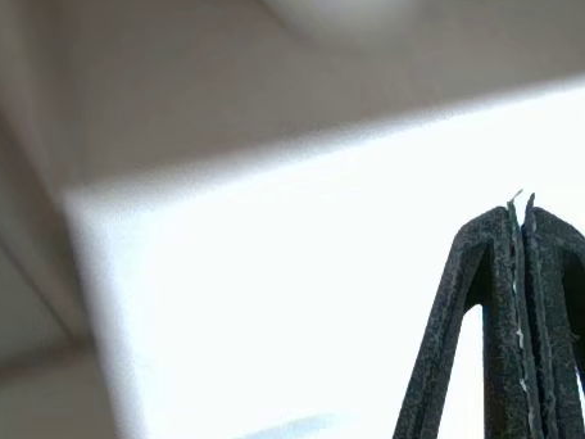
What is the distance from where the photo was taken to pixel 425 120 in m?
0.443

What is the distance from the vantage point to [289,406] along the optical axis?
0.379 m

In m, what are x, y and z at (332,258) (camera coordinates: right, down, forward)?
(0.021, 0.019, 0.411)

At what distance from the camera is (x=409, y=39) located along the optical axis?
1.523 ft

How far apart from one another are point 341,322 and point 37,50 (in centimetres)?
20.7

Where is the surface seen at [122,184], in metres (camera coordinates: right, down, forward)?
(-0.079, -0.017, 0.425)

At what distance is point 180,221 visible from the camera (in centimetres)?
41.8

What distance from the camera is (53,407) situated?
1027 mm

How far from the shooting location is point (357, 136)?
440mm

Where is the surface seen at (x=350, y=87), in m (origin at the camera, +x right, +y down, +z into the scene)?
(0.033, -0.070, 0.451)

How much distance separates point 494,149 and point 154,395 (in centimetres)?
21.1

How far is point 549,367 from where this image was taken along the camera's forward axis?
8.9cm

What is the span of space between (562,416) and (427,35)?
1.324ft

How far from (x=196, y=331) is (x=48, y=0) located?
197mm

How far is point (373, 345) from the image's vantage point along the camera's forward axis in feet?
1.278

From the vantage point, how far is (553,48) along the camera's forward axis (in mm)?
460

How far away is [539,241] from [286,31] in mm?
375

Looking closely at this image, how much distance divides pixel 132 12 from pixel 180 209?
0.388 feet
